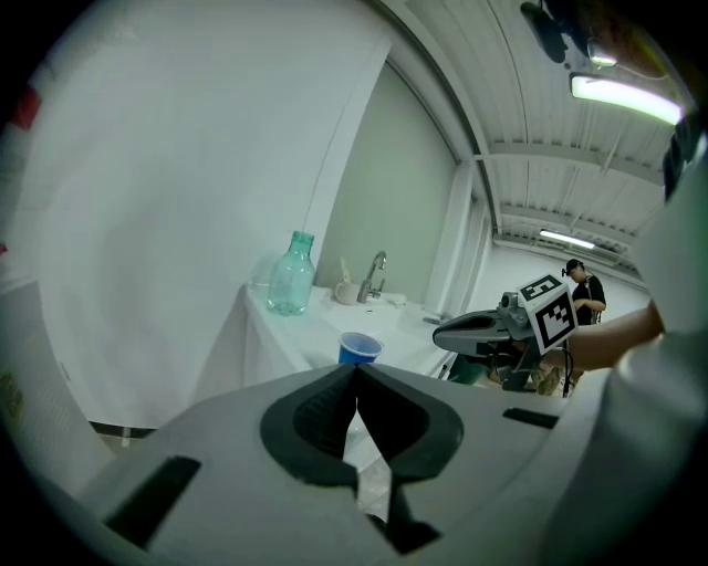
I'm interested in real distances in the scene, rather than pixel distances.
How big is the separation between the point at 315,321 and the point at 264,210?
39.5 centimetres

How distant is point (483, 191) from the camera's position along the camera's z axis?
84.98 inches

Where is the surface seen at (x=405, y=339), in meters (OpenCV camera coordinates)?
(0.274, 0.315, 0.829)

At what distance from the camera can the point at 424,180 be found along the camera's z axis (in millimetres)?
1320

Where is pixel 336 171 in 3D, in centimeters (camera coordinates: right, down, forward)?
(-6.7, -43.9, 60.1)

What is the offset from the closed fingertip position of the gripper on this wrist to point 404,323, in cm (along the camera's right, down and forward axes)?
(29.4, 20.2, 83.8)

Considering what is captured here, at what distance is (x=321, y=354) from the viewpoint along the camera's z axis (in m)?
0.335

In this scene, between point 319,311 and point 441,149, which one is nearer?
point 319,311

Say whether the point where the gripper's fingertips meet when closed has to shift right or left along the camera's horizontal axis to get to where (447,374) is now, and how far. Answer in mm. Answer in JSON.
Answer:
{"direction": "right", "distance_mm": 559}

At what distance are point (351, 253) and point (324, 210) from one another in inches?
15.29

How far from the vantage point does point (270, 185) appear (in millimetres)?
470

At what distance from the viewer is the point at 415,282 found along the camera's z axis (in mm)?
1652

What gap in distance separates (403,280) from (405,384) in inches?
57.12

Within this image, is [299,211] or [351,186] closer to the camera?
[299,211]

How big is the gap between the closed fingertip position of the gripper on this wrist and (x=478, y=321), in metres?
0.236

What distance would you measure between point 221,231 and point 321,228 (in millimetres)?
352

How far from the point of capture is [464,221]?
1771 mm

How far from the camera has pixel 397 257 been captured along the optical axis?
1310 millimetres

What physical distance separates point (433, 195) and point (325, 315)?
1.620 metres

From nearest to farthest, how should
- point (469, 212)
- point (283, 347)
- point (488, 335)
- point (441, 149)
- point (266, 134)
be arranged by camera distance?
point (488, 335) → point (283, 347) → point (266, 134) → point (441, 149) → point (469, 212)

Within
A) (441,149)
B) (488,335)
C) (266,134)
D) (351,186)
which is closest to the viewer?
(488,335)

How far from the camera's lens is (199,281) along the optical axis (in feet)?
1.332

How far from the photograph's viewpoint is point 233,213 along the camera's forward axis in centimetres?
42.7

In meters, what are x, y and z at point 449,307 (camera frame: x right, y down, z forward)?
(1.662, 0.476, 2.628)

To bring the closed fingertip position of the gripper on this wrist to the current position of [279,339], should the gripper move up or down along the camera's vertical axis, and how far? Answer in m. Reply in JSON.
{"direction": "down", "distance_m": 0.058}

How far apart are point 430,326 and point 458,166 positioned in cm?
220.3

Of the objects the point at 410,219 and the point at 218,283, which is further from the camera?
the point at 410,219
